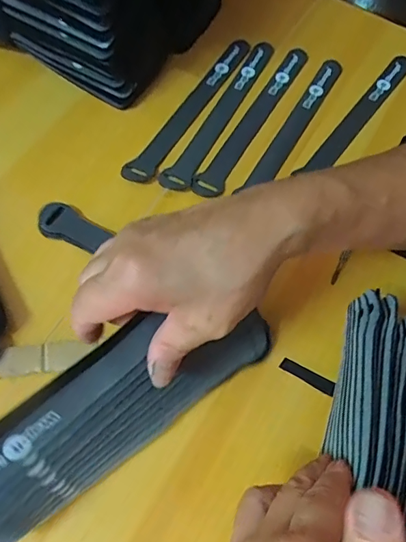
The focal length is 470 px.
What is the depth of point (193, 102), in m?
0.411
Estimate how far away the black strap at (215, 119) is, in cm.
41.5
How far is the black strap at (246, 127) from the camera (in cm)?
41.7
